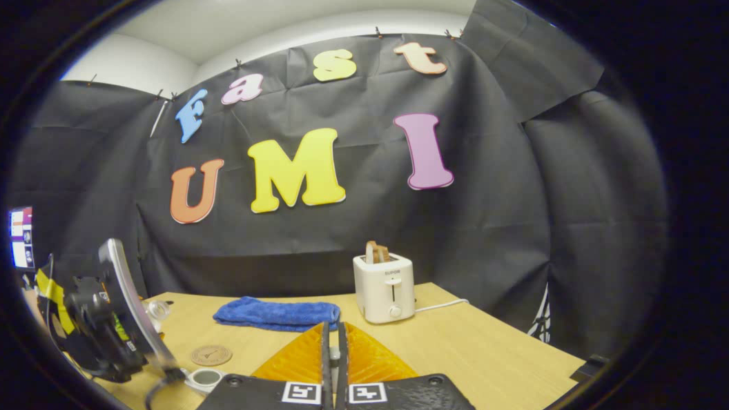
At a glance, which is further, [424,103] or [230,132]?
[230,132]

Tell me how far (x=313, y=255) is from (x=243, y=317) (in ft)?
1.068

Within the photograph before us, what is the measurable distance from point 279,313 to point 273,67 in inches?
50.63

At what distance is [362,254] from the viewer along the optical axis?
69.8 cm

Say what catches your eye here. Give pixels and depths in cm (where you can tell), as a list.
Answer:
- folded blue towel [276, 313]: 47.7 cm
- white toaster [384, 288]: 45.1 cm
- teapot [203, 378]
- wooden table [480, 359]: 23.8 cm

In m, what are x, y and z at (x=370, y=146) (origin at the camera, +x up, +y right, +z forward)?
(0.234, 0.025, 0.760)

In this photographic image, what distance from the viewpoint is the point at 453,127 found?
0.710 m

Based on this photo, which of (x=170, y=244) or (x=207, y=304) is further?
(x=170, y=244)

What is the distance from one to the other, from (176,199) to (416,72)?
4.139ft

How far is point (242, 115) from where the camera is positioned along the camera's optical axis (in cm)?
83.5

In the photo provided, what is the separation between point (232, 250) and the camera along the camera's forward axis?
69.6 cm

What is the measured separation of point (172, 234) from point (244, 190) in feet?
1.442

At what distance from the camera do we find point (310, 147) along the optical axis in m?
0.780

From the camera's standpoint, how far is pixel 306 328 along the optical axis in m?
0.425

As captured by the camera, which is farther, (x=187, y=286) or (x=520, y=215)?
(x=187, y=286)

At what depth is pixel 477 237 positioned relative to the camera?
66.0cm

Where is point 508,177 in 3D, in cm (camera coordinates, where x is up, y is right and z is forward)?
(12.2, 50.1, 64.5)

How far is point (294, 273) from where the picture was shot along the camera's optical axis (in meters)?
0.691
